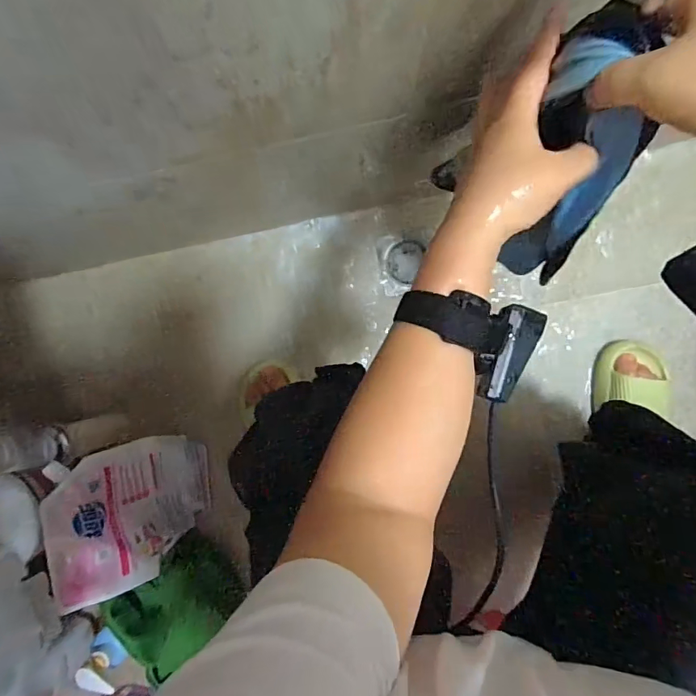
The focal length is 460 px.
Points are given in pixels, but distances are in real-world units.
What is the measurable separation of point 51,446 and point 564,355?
77.4cm

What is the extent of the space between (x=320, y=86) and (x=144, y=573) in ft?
2.113

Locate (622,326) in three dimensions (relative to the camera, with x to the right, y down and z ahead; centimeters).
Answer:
(43.9, -3.3, 73.7)

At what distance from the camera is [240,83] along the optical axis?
363mm

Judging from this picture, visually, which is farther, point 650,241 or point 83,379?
point 650,241

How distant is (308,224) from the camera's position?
0.747 m

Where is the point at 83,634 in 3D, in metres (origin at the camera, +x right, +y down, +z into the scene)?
(-0.436, 0.473, 0.718)

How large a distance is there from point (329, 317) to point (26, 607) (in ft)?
1.800

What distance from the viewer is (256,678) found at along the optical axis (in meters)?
0.173

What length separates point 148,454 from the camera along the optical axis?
0.668 m

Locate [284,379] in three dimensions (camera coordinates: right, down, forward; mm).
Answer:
(-107, 54, 762)

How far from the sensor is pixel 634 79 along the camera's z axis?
0.850ft

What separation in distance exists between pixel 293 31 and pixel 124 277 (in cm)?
53.2

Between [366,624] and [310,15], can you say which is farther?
[310,15]

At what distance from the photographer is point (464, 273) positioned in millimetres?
306

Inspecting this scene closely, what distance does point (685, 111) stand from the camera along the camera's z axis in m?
0.248

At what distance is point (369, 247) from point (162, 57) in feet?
1.532

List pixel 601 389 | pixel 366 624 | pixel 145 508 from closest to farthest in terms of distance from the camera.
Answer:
pixel 366 624, pixel 145 508, pixel 601 389

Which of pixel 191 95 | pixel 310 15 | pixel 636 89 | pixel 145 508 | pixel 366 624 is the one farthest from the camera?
pixel 145 508

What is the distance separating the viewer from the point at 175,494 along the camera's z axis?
70.7 cm

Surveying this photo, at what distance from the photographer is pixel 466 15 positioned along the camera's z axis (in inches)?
13.19
